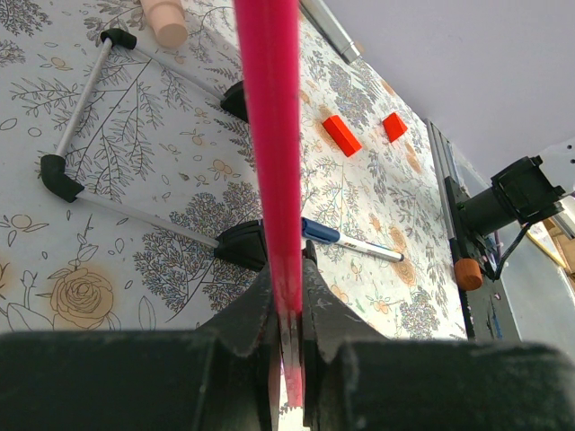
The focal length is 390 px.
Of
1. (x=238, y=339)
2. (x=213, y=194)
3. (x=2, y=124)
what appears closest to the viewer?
(x=238, y=339)

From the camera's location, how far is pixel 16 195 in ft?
0.595

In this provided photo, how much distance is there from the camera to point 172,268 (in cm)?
21.6

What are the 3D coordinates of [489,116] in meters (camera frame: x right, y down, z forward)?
(0.430, -0.211, 0.809)

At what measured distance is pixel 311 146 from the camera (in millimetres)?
403

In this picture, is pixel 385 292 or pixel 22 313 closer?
pixel 22 313

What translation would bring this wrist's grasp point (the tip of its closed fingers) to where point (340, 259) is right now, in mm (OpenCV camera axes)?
(44, 17, 179)

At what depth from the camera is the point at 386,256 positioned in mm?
374

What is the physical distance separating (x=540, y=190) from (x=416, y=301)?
27.4 cm

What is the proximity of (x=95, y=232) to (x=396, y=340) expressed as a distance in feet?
0.643

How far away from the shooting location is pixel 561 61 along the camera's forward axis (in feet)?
2.357

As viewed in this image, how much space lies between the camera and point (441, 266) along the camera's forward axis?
46.6 centimetres

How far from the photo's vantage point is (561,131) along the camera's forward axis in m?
0.808

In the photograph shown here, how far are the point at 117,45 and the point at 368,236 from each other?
270 mm

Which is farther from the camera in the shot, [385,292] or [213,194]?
[385,292]

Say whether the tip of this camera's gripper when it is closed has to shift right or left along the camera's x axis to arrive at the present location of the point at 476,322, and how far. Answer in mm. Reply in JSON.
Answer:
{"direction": "right", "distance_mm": 221}

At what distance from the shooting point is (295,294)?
0.086 m

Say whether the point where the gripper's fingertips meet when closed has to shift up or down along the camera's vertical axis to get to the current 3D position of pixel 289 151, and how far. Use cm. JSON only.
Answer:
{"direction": "up", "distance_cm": 2.9}

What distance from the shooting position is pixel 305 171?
0.368 meters

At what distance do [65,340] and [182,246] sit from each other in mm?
200

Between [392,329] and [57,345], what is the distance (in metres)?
0.322

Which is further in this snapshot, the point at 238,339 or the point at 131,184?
the point at 131,184

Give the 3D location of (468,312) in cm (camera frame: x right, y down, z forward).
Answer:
(21.5, 11.6, 44.9)

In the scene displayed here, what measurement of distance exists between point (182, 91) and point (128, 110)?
0.205 ft

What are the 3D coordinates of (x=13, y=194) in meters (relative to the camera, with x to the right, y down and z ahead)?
(-0.127, -0.010, 0.180)

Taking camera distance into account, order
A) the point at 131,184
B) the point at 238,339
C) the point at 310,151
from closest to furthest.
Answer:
the point at 238,339 → the point at 131,184 → the point at 310,151

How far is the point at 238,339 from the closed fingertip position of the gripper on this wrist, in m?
0.077
